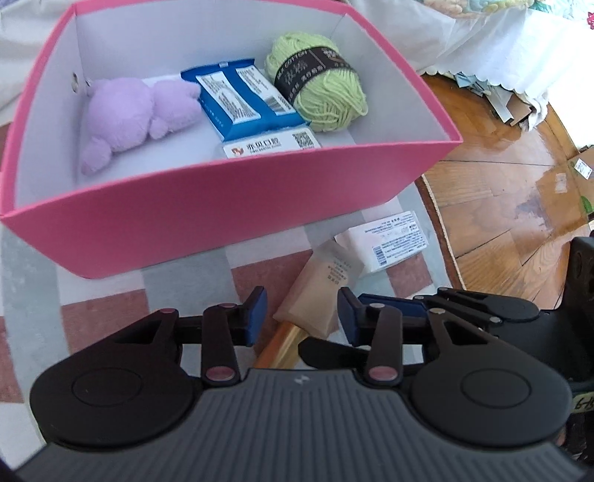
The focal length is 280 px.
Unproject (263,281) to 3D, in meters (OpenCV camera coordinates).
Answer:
(-0.026, 0.034, 0.196)

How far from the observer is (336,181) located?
15.8 cm

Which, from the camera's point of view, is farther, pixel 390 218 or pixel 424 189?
pixel 424 189

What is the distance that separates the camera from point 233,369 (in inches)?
2.48

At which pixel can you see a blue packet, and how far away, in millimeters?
[241,103], 209 millimeters

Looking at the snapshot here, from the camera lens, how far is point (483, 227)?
1.109 ft

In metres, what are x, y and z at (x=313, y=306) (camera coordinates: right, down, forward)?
(0.009, 0.045, 0.170)

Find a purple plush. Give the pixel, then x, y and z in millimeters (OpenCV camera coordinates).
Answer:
[130,118], at (-124, -85, 164)

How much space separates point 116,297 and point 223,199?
0.109m

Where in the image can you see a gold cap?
(284, 347)

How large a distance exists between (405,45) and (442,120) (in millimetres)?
202

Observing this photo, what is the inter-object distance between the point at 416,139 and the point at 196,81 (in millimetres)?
204

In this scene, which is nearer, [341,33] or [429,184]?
[341,33]

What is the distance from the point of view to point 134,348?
6.4 cm

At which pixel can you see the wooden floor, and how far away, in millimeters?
[501, 200], 394 millimeters

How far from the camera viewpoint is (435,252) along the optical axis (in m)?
0.271

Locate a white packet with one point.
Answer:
[386, 245]

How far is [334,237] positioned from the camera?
0.735 feet

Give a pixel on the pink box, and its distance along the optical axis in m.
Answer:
(223,200), 0.126 m

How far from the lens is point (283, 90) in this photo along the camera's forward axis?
23.0 centimetres

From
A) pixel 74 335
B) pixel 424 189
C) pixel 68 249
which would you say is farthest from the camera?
pixel 424 189

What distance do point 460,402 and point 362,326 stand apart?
55 millimetres

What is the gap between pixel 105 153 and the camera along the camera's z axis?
165 mm
